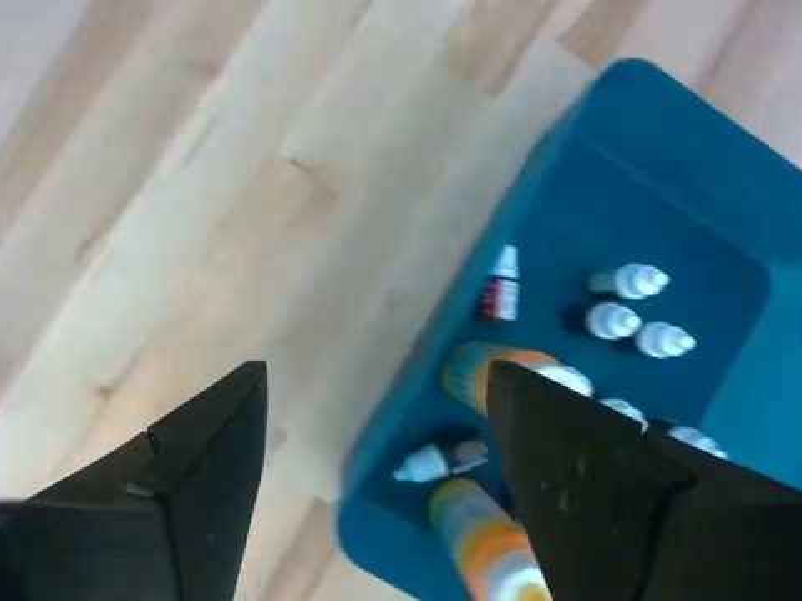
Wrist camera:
To bring the jaws onto the blue tray at pixel (742, 401) vertically in the wrist view, the gripper should travel 103 mm down.
